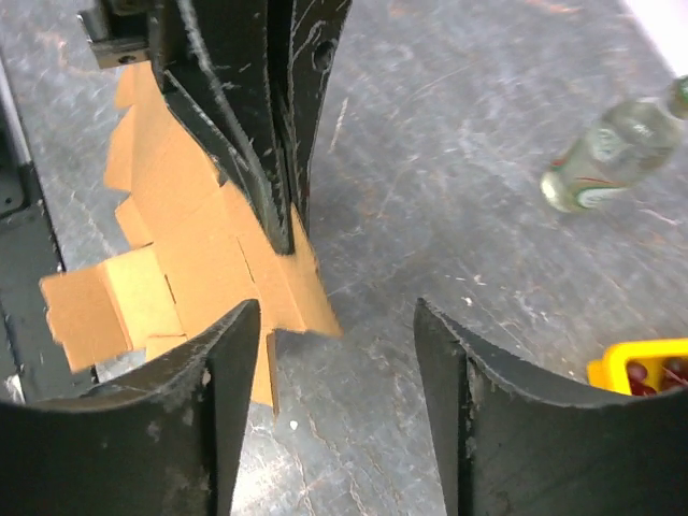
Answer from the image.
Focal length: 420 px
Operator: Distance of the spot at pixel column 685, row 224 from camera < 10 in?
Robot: No.
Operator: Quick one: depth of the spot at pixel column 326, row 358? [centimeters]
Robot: The camera is 39.7 cm from the spot at pixel column 326, row 358.
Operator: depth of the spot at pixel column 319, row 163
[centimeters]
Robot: Maybe 44.6 cm.
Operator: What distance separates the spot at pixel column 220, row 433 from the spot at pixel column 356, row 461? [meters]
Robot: Looks like 0.314 m.
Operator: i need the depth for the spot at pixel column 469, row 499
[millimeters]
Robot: 87 mm.
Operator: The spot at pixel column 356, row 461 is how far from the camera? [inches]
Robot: I'd say 14.8 in.
